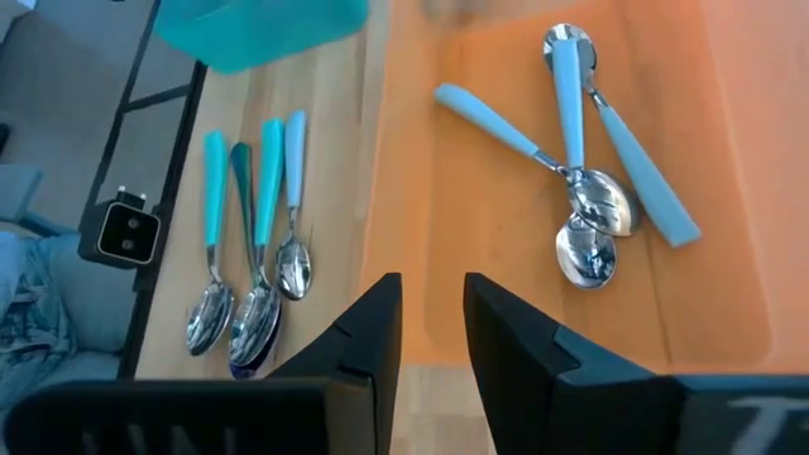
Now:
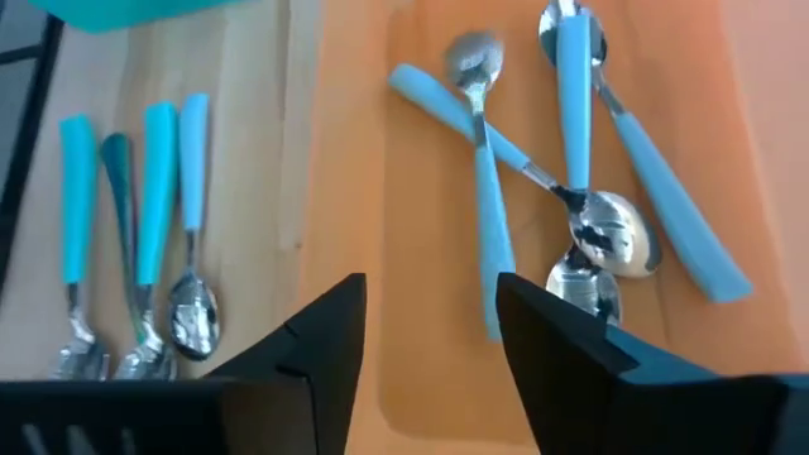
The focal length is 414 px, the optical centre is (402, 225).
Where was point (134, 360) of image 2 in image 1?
[251, 299]
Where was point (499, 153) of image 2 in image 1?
[515, 144]
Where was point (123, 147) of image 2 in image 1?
[245, 152]
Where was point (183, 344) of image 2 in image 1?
[286, 289]
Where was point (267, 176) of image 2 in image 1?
[346, 168]
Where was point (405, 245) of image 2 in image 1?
[444, 214]
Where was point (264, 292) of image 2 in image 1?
[342, 250]
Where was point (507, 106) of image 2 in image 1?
[524, 109]
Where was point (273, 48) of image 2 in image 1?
[352, 76]
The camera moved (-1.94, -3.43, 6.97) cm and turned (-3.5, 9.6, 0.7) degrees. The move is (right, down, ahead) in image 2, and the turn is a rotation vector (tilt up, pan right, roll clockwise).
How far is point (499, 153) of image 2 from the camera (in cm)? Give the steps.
Same point in image 1: (515, 144)
Lens distortion: small
With the camera's turn undone = (515, 144) rotated by (3.5, -9.6, -0.7) degrees = (443, 119)
Disparity in x = 443 - 499 = -56 px
Pixels from centre = 443 - 402 = 41 px
Depth = (focal length * move right - pixels from centre * move ahead) / disparity = (414 * (-1.94) - 41 * 6.97) / (-56) = (-803.16 - 285.77) / (-56) = -1088.93 / (-56) = 19.4 cm
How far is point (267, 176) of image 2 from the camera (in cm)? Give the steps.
Same point in image 1: (346, 168)
Lens distortion: small
With the camera's turn undone = (346, 168) rotated by (3.5, -9.6, -0.7) degrees = (271, 140)
Disparity in y = 140 - 176 = -36 px
Pixels from centre = 140 - 225 = -85 px
Depth = (focal length * move down - pixels from centre * move ahead) / disparity = (414 * (-3.43) - (-85) * 6.97) / (-36) = (-1420.02 - (-592.45)) / (-36) = -827.57 / (-36) = 23.0 cm
